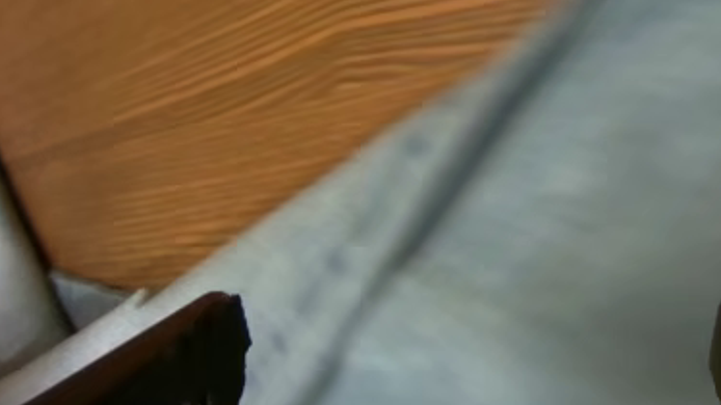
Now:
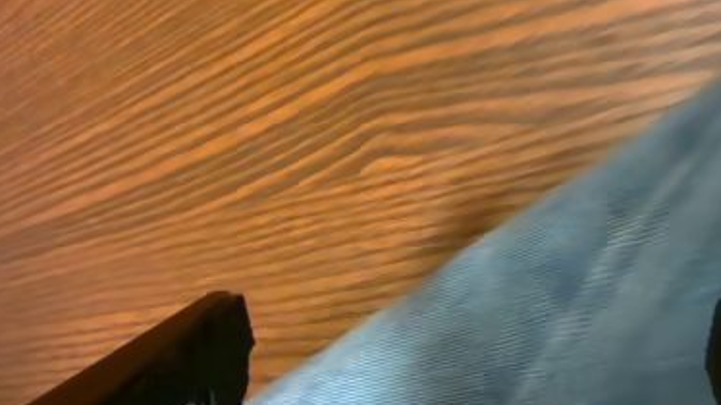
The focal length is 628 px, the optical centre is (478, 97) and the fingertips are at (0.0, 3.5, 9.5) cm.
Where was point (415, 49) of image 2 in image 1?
[370, 15]
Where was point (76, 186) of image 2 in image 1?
[141, 97]
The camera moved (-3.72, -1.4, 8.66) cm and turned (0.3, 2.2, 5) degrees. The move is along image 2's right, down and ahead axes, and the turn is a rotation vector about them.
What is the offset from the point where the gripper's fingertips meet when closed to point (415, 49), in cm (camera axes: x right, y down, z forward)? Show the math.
Match in image 1: (370, 15)
Lens distortion: small
Without the rotation = (370, 15) rotated by (-0.3, -2.2, -5) degrees = (338, 29)
Shift in x = 338 - 415 = -77 px
Pixels from centre = 338 - 478 = -140 px
Depth = (focal length · move right - pixels from centre · move ahead) / shift = (628 · (-3.72) - (-140) · 8.66) / (-77) = (-2336.16 - (-1212.4)) / (-77) = -1123.76 / (-77) = 14.6 cm
Right of the camera = (x - centre x) · depth / focal length = (415 - 478) · 14.6 / 628 = -1.5 cm
Down from the camera = (y - centre y) · depth / focal length = (49 - 97) · 14.6 / 628 = -1.1 cm
From the fingertips = (right, down, depth) - fingertips = (-1.5, -1.1, 14.6) - (0.0, 3.5, 9.5) = (-1.5, -4.6, 5.1) cm
Would closing now pinch that exact spot? no
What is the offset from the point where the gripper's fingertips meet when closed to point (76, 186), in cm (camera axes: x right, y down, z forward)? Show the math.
Match in image 1: (141, 97)
Lens distortion: small
Without the rotation = (141, 97) rotated by (-0.3, -2.2, -5) degrees = (111, 131)
Shift in y = 131 - 186 = -55 px
Pixels from centre = 131 - 97 = 34 px
Depth = (focal length · move down - pixels from centre · move ahead) / shift = (628 · (-1.4) - 34 · 8.66) / (-55) = (-879.2 - 294.44) / (-55) = -1173.64 / (-55) = 21.3 cm
Right of the camera ≈ -13.8 cm
Down from the camera ≈ 3.0 cm
From the fingertips = (right, down, depth) - fingertips = (-13.8, 3.0, 21.3) - (0.0, 3.5, 9.5) = (-13.8, -0.5, 11.8) cm
Would closing now pinch that exact spot? no
